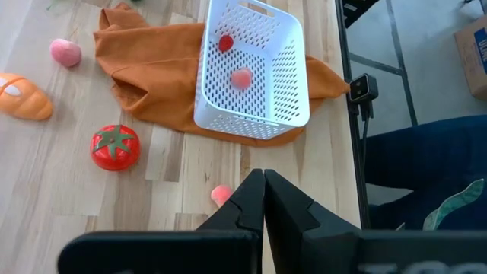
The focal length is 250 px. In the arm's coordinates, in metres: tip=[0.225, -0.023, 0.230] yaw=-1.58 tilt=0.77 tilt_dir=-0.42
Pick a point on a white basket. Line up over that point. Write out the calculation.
White basket: pixel (246, 116)
Where the gripper would land: (185, 212)
Offset right in the image ≈ 0.047 m
Offset up in the image ≈ 0.104 m
Image right, in the arm's axes = (cos(yaw), sin(yaw)) = (cos(-1.58), sin(-1.58)) = (-0.009, -1.000)
Image up, in the arm's axes = (-sin(yaw), cos(yaw)) = (1.000, -0.009)
Move = offset right * image right + offset up * image up = 0.047 * (-0.009, -1.000) + 0.104 * (1.000, -0.009) = (0.104, -0.048) m
Target = tip + move = (0.225, -0.023) + (0.104, -0.048) = (0.329, -0.071) m
Length of the move = sqrt(0.104^2 + (-0.048)^2) = 0.115 m
Lined up to begin with (within 0.02 m)? 0.115 >= 0.02, so no
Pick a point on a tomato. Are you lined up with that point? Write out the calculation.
Tomato: pixel (116, 143)
Where the gripper would land: (185, 212)
Offset right in the image ≈ -0.091 m
Offset up in the image ≈ 0.070 m
Image right, in the arm's axes = (cos(yaw), sin(yaw)) = (cos(-1.58), sin(-1.58)) = (-0.009, -1.000)
Image up, in the arm's axes = (-sin(yaw), cos(yaw)) = (1.000, -0.009)
Move = offset right * image right + offset up * image up = -0.091 * (-0.009, -1.000) + 0.070 * (1.000, -0.009) = (0.071, 0.090) m
Target = tip + move = (0.225, -0.023) + (0.071, 0.090) = (0.296, 0.067) m
Length of the move = sqrt(0.071^2 + 0.090^2) = 0.115 m
Lined up (within 0.02 m)? 0.115 >= 0.02, so no
